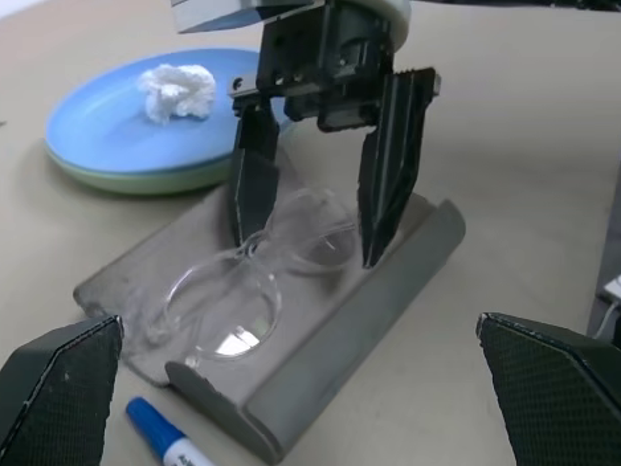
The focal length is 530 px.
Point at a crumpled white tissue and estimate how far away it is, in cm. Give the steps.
Pixel: (174, 88)
Edge pixels: (146, 95), (215, 87)
Size in pixels = sqrt((215 - 146)^2 + (95 - 87)^2) = 69 px
Actual size: about 5.2 cm
Distance from the camera = focal length * actual size / size in pixels = 530 * 5.2 / 69 = 39.9 cm
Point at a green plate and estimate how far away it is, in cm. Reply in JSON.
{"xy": [138, 183], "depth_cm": 32.8}
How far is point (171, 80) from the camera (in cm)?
38.8
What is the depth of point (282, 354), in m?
0.23
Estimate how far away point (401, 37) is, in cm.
23.5
